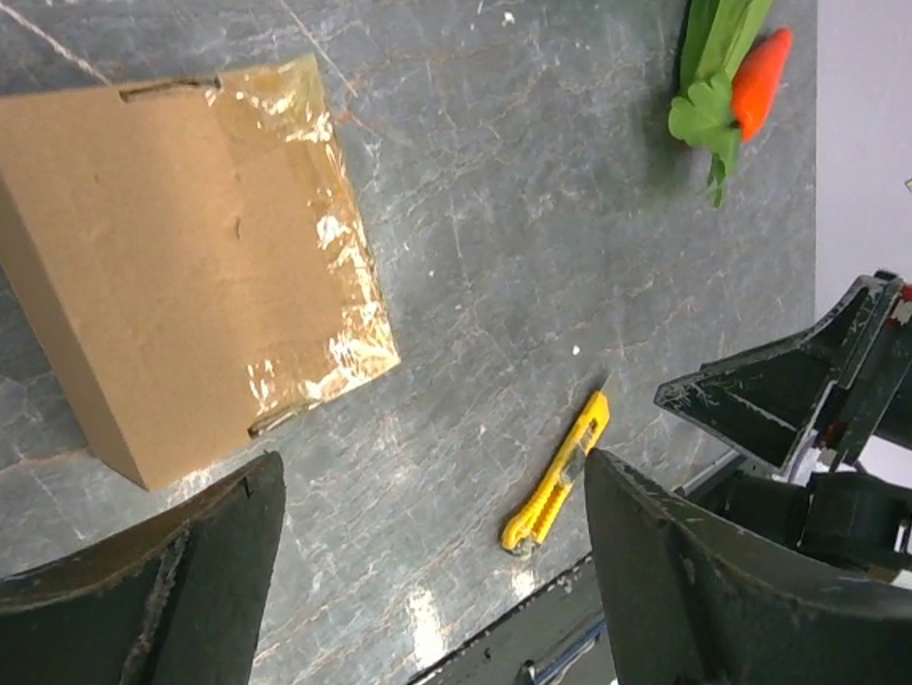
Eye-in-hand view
The box seen at (x=173, y=228) has a width of 11.1 centimeters.
The estimated depth of the yellow utility knife seen at (x=525, y=532) from the camera is 38.7 centimeters.
